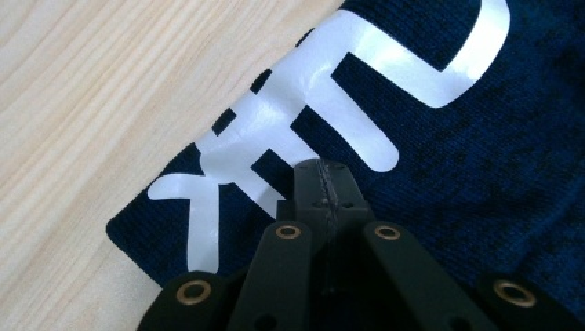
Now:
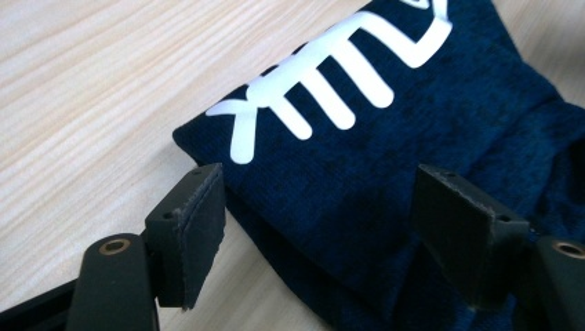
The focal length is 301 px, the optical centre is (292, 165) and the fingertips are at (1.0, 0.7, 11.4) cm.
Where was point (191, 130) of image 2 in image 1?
[129, 227]
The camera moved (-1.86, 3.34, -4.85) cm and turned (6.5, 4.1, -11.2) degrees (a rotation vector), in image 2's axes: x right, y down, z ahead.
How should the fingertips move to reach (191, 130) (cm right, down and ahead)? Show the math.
In image 1: (129, 227)
Lens distortion: small
Corrected for the turn = (129, 227) rotated by (-6.5, -4.1, 11.2) degrees = (82, 229)
Parallax in x = 82 - 191 = -109 px
Pixels from centre = 82 - 292 = -210 px
Depth = (focal length * move right - pixels from centre * move ahead) / parallax = (301 * (-1.86) - (-210) * (-4.85)) / (-109) = (-559.86 - 1018.5) / (-109) = -1578.36 / (-109) = 14.5 cm
Right of the camera = (x - centre x) * depth / focal length = (191 - 292) * 14.5 / 301 = -4.9 cm
Down from the camera = (y - centre y) * depth / focal length = (130 - 165) * 14.5 / 301 = -1.7 cm
Offset = (right, down, depth) - fingertips = (-4.9, -1.7, 14.5) - (1.0, 0.7, 11.4) = (-5.9, -2.4, 3.1) cm
Between the fingers? no
